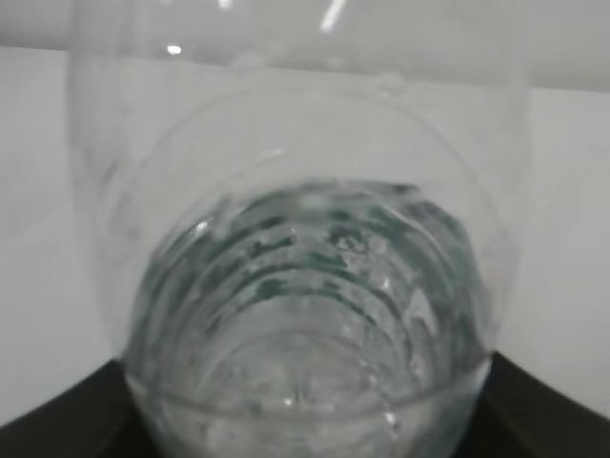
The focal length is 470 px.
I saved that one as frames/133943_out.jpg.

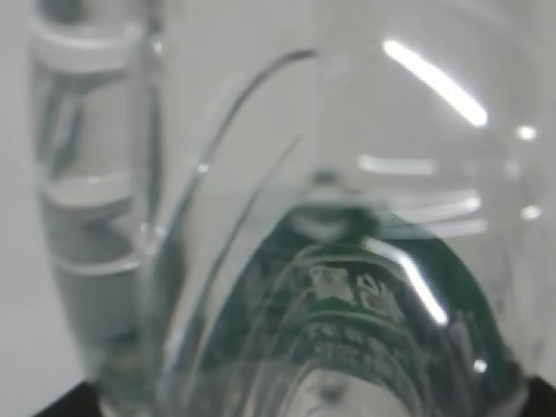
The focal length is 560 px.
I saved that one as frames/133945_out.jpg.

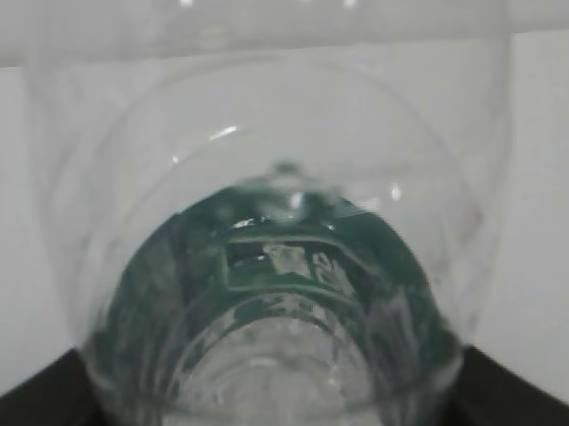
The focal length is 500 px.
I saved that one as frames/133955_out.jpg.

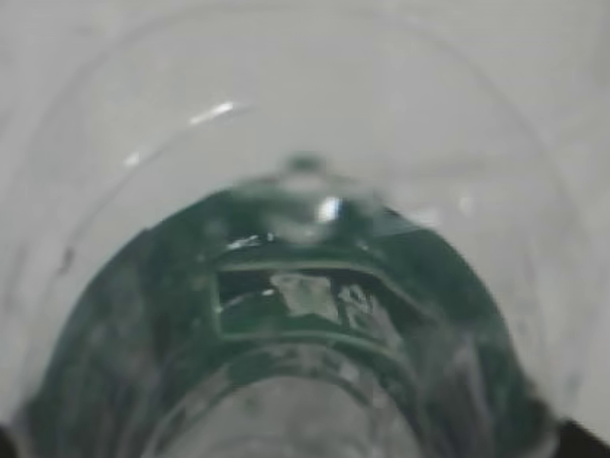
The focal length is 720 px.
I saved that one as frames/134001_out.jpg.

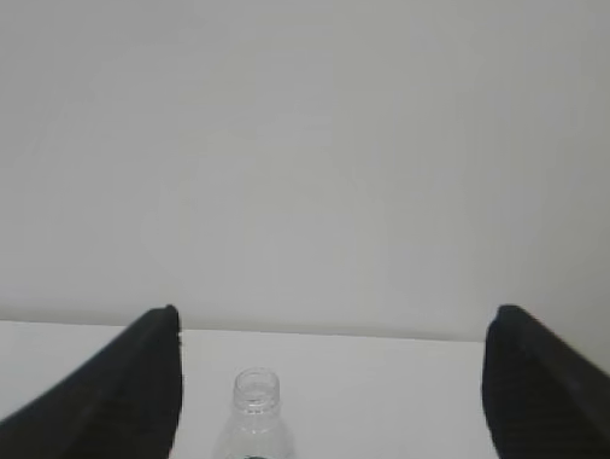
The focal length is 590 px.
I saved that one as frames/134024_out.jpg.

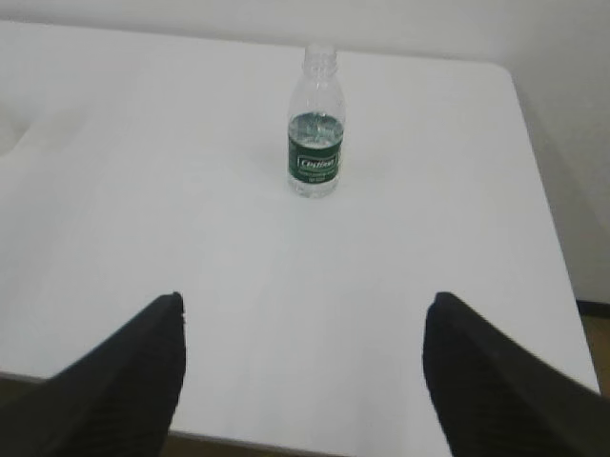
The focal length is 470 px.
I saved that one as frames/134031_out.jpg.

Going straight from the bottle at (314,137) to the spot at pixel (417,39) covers 14.6 inches.
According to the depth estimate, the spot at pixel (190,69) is 27.5 inches from the camera.
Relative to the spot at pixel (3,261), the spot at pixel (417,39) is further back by 10.5 inches.
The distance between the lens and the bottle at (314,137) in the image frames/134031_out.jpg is 18.5 inches.
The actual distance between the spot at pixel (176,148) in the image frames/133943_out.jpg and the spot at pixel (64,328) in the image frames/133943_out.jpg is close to 6.3 inches.
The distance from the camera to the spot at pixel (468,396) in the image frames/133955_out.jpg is 2.8 inches.
